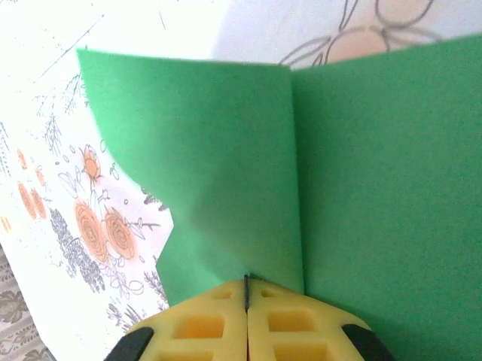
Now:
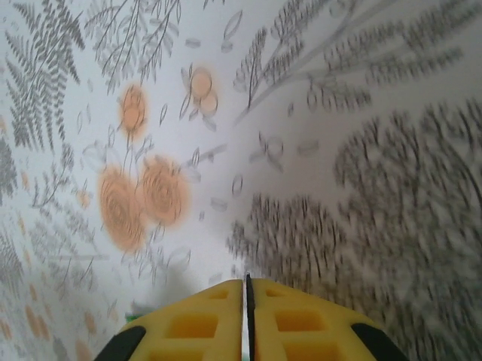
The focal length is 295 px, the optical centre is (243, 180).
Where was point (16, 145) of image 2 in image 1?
out of view
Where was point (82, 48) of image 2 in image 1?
out of view
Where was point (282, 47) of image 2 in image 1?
out of view
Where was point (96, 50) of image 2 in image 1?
out of view
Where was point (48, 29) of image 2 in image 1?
out of view
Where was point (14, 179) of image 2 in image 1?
out of view
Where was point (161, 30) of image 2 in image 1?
out of view
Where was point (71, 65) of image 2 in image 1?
out of view
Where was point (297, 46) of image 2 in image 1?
out of view
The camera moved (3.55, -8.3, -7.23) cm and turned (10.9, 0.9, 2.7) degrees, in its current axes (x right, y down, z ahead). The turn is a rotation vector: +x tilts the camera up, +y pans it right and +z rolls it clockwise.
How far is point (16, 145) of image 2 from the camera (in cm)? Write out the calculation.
Same point in image 1: out of view, so can't triangulate
Depth by eye ≈ 24.6 cm
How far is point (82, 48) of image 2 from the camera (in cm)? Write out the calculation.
Same point in image 1: out of view, so can't triangulate
Depth by eye ≈ 14.8 cm
